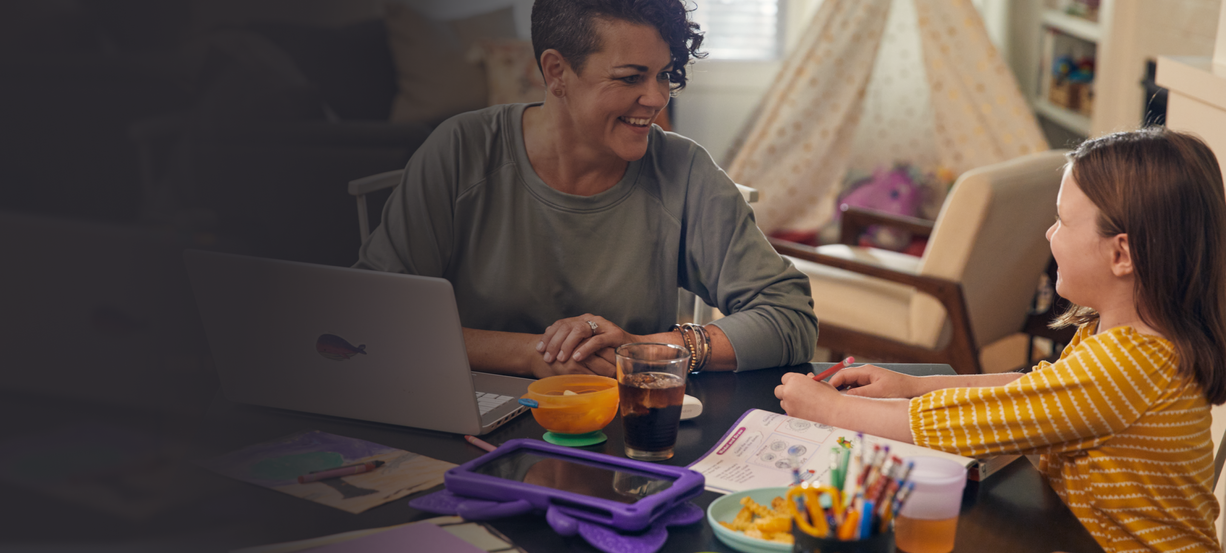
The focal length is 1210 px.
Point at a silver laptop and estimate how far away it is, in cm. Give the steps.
Position in the image: (346, 343)
Edges: (196, 297), (525, 410)
Span in the image = √((525 − 196)² + (410 − 297)²) = 348 px
True span ≈ 36.0 cm
Depth = focal length × true span ÷ span in the image = 1210 × 36.0 ÷ 348 = 125.2 cm
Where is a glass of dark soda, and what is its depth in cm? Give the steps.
Position in the image: (651, 397)
Edges: (648, 460), (652, 343)
Span in the image = √((652 − 648)² + (460 − 343)²) = 117 px
True span ≈ 11.8 cm
Depth = focal length × true span ÷ span in the image = 1210 × 11.8 ÷ 117 = 122.0 cm
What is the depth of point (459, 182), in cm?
165.0
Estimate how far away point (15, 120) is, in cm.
63.2
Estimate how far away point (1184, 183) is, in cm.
124.1
